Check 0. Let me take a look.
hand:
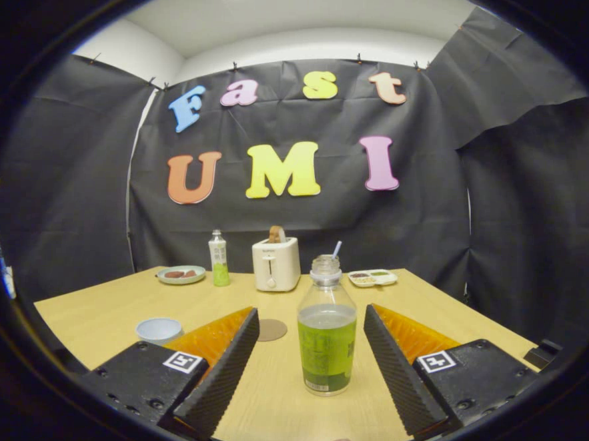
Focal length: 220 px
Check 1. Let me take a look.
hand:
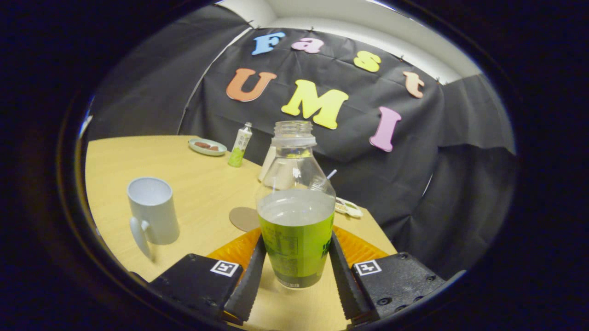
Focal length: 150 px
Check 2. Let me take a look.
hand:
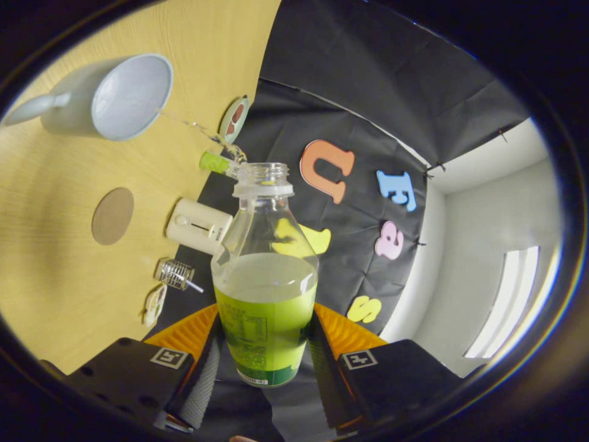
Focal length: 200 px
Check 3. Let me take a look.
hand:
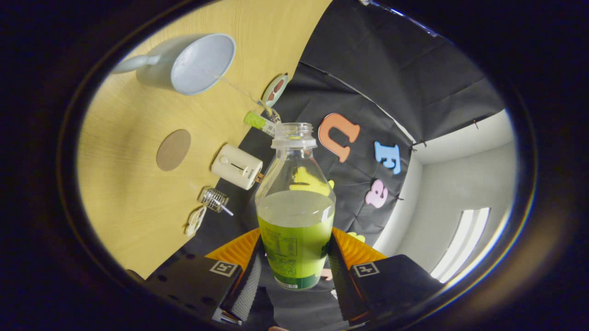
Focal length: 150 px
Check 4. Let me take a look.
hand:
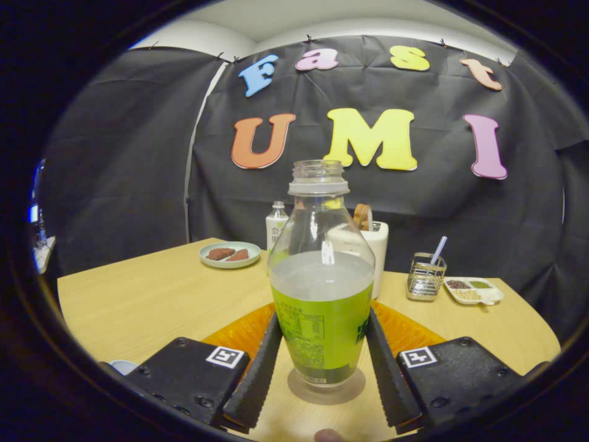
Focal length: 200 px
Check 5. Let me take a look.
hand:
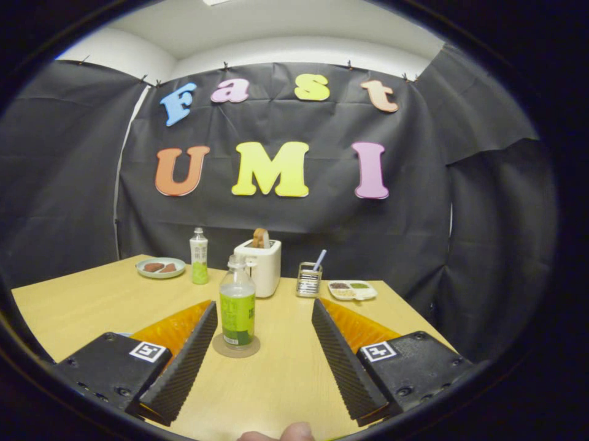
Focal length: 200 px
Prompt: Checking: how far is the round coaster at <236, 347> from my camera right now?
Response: 28.3 cm.

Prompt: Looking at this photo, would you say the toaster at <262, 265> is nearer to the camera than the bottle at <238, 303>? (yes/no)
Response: No.

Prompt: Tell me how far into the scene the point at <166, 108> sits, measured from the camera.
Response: 84.4 cm.

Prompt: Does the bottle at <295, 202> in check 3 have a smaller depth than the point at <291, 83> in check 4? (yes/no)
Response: Yes.

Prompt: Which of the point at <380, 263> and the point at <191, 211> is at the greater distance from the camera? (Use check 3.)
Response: The point at <191, 211>.

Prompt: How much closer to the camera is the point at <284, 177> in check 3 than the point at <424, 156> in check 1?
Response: 56.0 cm.

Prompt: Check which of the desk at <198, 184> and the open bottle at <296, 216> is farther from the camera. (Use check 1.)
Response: The desk.

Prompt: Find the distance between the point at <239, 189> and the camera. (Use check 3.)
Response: 76.7 cm.

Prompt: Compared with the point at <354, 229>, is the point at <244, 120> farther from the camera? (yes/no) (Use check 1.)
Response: Yes.

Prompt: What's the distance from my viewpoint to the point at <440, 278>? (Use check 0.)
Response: 77.3 cm.

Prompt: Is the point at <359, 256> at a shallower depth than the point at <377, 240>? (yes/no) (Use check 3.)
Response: Yes.

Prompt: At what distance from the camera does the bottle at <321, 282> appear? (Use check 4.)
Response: 9.1 cm.

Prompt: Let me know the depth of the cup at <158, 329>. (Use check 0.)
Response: 22.9 cm.

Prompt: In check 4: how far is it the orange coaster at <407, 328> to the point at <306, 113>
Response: 85.5 cm.

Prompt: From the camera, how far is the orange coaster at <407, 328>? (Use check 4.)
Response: 8.6 cm.

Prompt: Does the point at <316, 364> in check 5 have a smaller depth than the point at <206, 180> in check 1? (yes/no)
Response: Yes.

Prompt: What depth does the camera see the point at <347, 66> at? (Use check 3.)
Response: 73.2 cm.

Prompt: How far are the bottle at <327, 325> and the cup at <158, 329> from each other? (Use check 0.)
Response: 25.7 cm.

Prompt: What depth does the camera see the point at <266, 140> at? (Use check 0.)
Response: 98.0 cm.

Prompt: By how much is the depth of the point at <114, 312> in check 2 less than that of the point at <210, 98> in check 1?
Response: 48.8 cm.

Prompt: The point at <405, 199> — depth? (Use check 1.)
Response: 70.1 cm.

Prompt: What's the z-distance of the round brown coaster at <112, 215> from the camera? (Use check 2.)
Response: 25.5 cm.

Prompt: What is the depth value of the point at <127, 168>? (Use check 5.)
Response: 80.5 cm.

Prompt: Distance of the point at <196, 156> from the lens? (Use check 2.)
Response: 55.2 cm.

